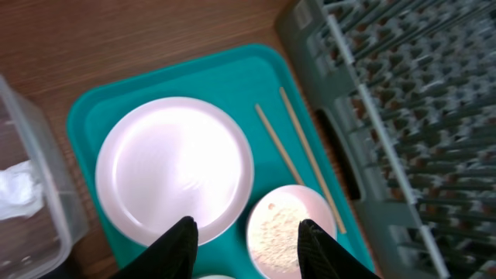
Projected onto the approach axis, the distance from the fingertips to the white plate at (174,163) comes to 208 millimetres.
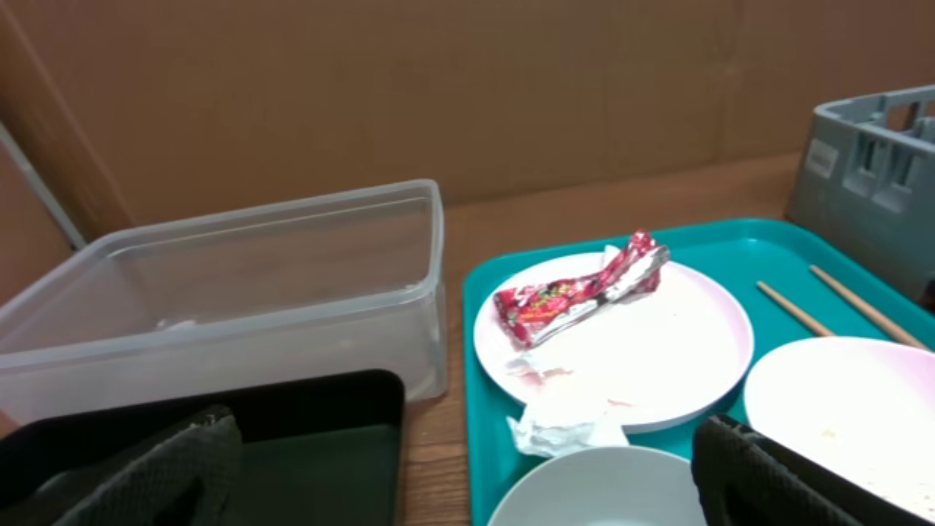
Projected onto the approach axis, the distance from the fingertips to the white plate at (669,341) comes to 205 millimetres.
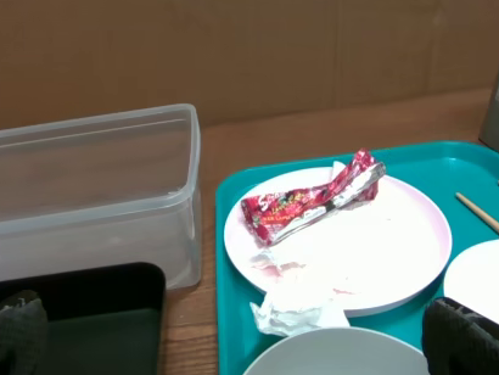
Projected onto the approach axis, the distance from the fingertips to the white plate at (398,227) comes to 221 millimetres.
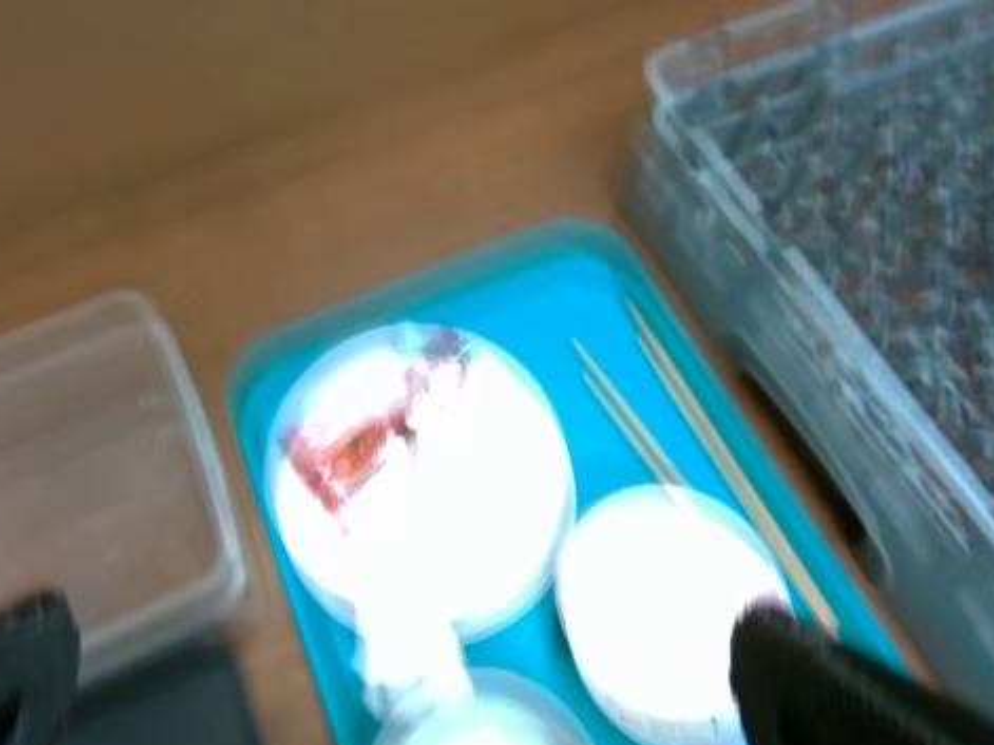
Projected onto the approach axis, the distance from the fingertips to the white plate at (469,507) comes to 289 millimetres.
